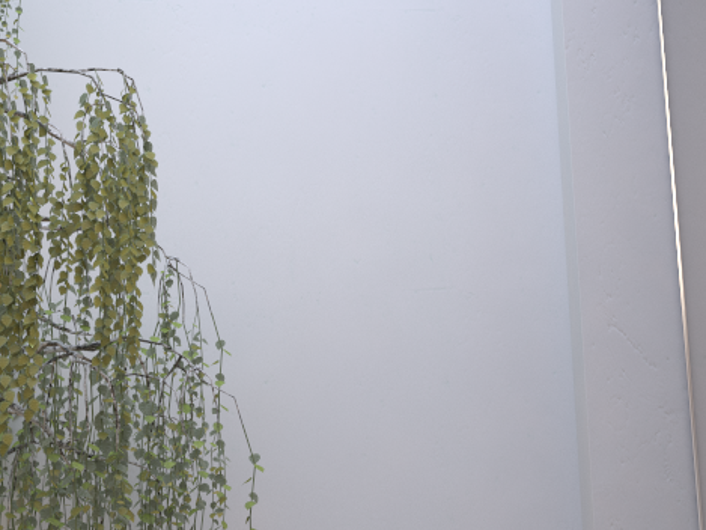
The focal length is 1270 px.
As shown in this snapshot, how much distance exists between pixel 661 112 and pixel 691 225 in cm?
45

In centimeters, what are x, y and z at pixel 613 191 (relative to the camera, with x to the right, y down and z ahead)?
(72, -22, 360)

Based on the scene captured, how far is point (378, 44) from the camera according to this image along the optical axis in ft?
13.0

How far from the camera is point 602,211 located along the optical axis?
141 inches

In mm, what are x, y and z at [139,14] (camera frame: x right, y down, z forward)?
(-588, -695, 3987)

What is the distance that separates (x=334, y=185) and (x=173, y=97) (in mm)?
507

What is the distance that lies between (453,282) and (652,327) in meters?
0.60

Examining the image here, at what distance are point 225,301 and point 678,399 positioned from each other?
1276 millimetres

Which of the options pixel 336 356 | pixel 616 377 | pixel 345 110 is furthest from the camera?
pixel 345 110

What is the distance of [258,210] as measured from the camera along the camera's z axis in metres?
3.79

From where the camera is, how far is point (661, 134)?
12.0 feet

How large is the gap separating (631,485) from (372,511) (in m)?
0.71

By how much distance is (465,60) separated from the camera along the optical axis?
3944 millimetres

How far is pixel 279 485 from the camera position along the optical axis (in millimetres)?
3522

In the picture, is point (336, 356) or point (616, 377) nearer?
point (616, 377)

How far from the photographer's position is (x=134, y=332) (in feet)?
9.41

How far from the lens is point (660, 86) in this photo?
3.71m

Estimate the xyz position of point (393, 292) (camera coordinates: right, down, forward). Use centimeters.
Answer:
(11, 8, 370)

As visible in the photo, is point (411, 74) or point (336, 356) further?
point (411, 74)

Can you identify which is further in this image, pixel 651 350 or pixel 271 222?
pixel 271 222

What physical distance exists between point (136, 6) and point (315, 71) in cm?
52

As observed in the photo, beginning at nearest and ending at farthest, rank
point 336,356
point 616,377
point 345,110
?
point 616,377 < point 336,356 < point 345,110

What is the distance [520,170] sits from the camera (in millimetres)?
3825
